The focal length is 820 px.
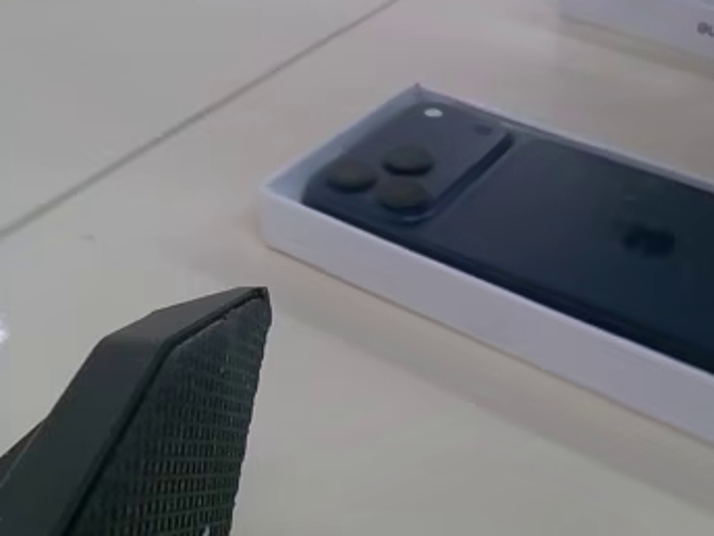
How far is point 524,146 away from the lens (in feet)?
0.901

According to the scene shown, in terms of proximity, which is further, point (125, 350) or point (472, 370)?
point (472, 370)

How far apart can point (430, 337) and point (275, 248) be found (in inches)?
2.41

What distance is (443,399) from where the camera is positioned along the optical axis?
8.76 inches

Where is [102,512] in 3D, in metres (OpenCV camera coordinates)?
(-0.019, 0.018, 0.066)

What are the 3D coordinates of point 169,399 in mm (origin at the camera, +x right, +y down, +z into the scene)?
(-16, 12, 77)

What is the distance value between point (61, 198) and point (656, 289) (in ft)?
0.661

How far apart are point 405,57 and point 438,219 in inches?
6.83

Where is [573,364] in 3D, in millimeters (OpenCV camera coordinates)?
(58, 26, 218)

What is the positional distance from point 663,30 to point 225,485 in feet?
1.252

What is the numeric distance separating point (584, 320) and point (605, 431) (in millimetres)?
29

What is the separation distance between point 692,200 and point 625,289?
5.4 cm

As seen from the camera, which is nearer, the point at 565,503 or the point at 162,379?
the point at 162,379

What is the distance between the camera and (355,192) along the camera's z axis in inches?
9.85

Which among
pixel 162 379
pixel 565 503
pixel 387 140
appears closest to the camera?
pixel 162 379

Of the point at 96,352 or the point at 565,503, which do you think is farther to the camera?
the point at 565,503

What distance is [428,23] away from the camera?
1.387 feet

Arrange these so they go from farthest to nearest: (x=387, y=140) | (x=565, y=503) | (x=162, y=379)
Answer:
1. (x=387, y=140)
2. (x=565, y=503)
3. (x=162, y=379)

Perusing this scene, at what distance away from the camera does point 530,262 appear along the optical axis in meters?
0.224

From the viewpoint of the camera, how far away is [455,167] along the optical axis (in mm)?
261

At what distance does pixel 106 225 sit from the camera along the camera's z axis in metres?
0.285

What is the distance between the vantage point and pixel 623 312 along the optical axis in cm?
20.7

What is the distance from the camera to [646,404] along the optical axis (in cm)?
21.0
